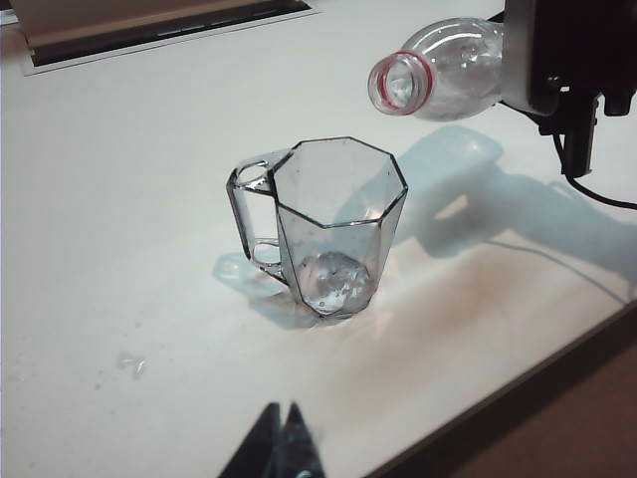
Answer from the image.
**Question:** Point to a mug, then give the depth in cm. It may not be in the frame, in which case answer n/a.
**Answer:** (332, 225), 24.3 centimeters

